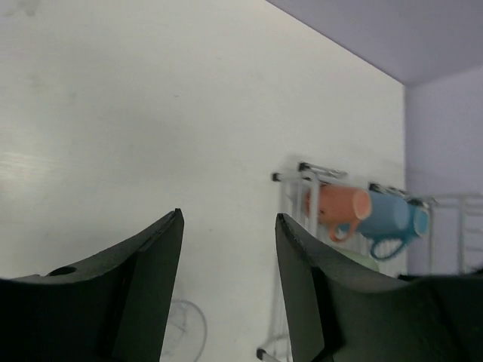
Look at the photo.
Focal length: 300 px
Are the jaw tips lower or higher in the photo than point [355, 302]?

In the photo, the jaw tips appear higher than point [355, 302].

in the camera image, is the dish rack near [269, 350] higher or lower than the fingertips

In the camera image, the dish rack near [269, 350] appears lower than the fingertips.

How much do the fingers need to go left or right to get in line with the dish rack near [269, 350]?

The lateral offset of the dish rack near [269, 350] from the gripper fingertips is 5.4 centimeters right.

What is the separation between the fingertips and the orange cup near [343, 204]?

From the fingertips, the distance to the orange cup near [343, 204] comes to 33.4 centimeters.

